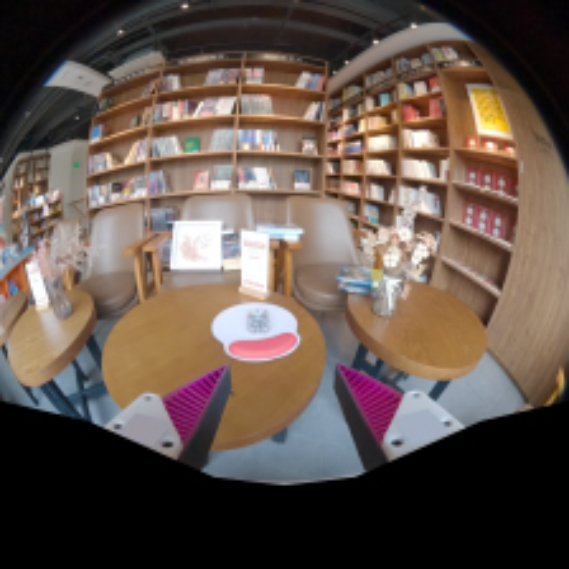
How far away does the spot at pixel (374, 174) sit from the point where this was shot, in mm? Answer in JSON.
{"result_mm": 2699}
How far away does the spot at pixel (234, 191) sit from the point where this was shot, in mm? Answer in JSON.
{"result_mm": 1975}
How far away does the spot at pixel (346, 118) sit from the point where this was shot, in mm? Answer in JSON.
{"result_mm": 3025}
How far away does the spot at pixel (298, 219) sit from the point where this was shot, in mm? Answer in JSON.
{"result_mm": 1352}
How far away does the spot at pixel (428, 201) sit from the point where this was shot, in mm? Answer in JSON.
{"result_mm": 1903}
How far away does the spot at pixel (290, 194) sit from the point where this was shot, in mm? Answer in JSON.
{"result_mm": 2354}
